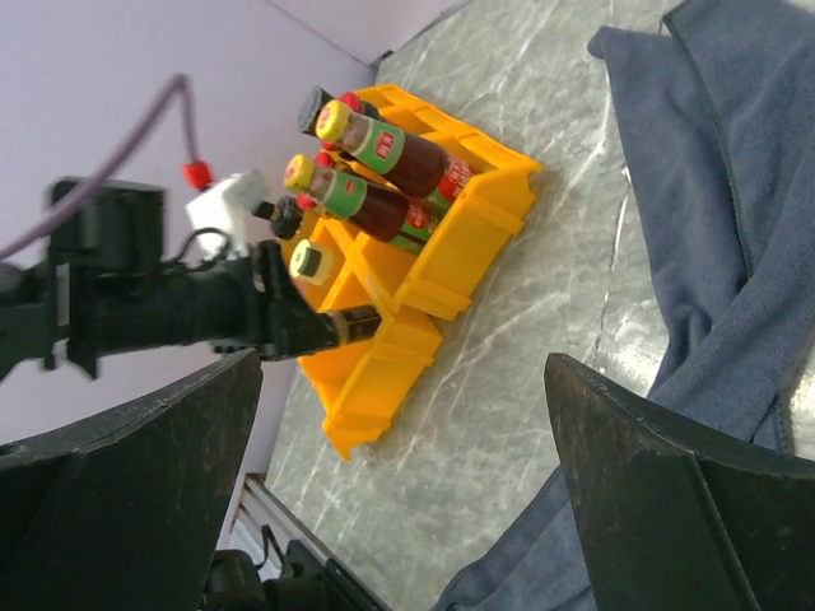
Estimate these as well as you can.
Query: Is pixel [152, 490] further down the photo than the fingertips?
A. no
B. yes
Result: B.
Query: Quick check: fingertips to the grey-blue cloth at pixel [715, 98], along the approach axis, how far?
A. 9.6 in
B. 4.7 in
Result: A.
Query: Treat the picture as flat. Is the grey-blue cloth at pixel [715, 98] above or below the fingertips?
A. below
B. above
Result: B.
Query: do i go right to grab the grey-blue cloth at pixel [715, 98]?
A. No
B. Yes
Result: B.
